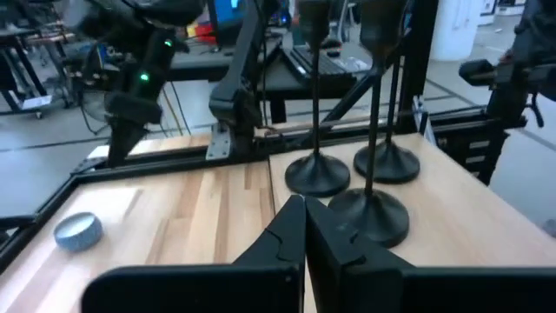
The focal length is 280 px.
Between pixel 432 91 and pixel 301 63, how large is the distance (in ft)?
7.209

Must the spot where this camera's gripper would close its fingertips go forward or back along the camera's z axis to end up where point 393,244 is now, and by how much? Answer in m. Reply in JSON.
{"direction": "forward", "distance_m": 0.106}

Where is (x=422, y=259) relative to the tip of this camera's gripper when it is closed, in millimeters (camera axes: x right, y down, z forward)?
(94, 55, 96)

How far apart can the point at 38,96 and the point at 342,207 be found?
5.078 metres

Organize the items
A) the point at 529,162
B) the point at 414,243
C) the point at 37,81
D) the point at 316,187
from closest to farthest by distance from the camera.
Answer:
the point at 414,243, the point at 316,187, the point at 529,162, the point at 37,81

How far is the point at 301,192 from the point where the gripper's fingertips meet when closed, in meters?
0.172

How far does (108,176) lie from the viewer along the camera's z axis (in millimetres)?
609

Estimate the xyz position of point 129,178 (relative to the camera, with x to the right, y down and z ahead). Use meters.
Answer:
(-0.328, 0.042, 0.610)

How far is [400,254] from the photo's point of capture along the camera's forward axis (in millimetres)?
211

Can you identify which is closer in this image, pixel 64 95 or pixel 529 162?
pixel 529 162

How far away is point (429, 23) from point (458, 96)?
96.98 inches

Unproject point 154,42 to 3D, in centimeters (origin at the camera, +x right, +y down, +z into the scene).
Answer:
(-17.0, -15.8, 37.6)

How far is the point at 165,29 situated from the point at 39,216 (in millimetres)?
402

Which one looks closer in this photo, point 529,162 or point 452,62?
point 529,162

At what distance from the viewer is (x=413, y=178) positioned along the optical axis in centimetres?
28.7

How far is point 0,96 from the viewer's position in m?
3.825

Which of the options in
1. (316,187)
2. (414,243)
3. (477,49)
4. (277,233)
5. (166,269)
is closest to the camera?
(166,269)

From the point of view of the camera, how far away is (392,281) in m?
0.041

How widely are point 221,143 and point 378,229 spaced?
0.501 metres

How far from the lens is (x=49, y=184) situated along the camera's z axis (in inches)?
87.95

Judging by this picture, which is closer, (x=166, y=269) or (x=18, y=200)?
(x=166, y=269)

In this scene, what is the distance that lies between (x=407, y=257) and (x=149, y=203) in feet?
1.543

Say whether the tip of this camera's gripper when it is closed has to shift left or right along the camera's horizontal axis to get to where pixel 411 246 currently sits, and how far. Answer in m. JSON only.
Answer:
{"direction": "right", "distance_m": 0.091}

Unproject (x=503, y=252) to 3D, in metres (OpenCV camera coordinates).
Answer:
(0.163, 0.068, 0.204)

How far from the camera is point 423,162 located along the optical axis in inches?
12.27

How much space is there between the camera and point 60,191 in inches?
22.05

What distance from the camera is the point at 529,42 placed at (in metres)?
0.530
